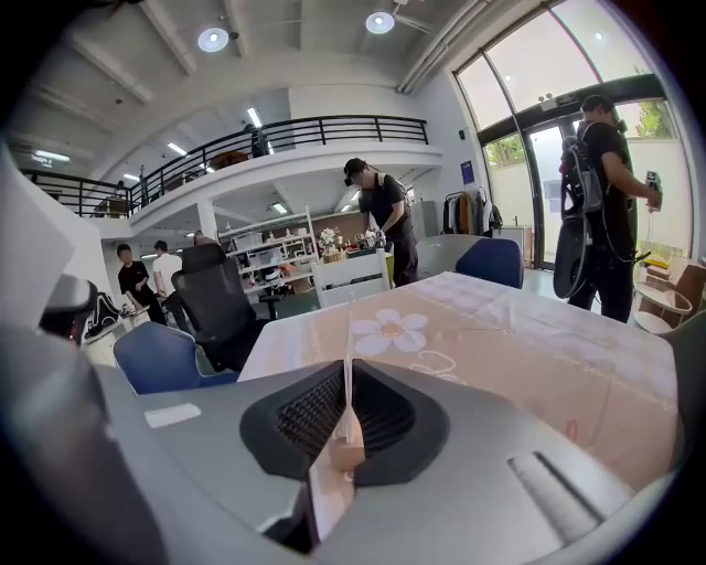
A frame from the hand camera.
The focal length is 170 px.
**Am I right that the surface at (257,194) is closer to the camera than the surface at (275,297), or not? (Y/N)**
N

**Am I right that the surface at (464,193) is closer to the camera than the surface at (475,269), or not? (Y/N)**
N

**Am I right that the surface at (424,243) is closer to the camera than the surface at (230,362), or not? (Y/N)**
N

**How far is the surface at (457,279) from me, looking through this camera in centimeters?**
53.2 cm

